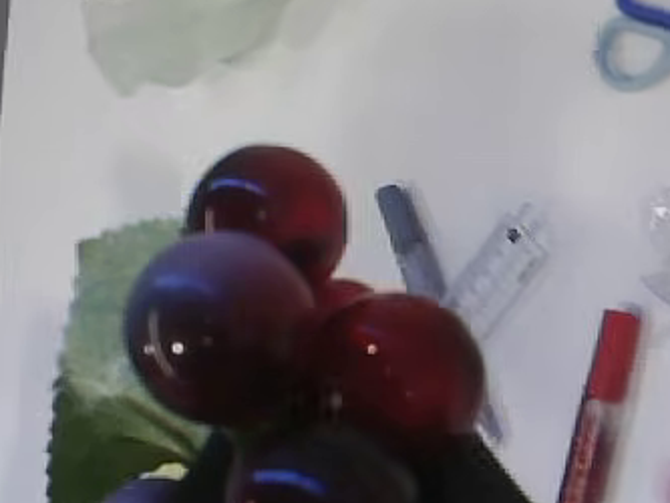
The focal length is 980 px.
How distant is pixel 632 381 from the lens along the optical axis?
363 millimetres

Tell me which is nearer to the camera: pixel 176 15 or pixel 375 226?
pixel 375 226

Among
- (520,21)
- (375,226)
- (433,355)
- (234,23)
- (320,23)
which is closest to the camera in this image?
(433,355)

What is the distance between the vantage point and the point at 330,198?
122mm

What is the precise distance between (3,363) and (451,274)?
1.626 feet

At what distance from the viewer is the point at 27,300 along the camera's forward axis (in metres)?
0.783

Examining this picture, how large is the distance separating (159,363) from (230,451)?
12mm

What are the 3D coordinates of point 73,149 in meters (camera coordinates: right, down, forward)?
(-0.198, -0.077, 0.750)

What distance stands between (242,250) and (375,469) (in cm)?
2.7

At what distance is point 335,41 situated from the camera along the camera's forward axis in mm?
522

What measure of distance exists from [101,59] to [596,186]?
34.5 cm

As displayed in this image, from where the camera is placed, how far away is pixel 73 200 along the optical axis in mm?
743

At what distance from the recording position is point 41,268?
770mm

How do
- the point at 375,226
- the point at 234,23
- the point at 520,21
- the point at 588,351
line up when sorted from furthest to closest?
1. the point at 234,23
2. the point at 375,226
3. the point at 520,21
4. the point at 588,351

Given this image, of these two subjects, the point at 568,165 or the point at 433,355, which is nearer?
the point at 433,355

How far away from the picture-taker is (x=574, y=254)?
0.388 m

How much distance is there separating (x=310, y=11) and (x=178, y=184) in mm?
152

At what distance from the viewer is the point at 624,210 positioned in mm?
373

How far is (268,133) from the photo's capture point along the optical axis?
0.559 meters

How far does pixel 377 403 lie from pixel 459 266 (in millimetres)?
335

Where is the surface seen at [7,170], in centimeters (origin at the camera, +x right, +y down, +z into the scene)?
(-27.9, -6.9, 84.5)

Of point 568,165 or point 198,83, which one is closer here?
point 568,165

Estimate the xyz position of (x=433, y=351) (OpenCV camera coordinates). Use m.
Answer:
(0.010, 0.010, 0.104)
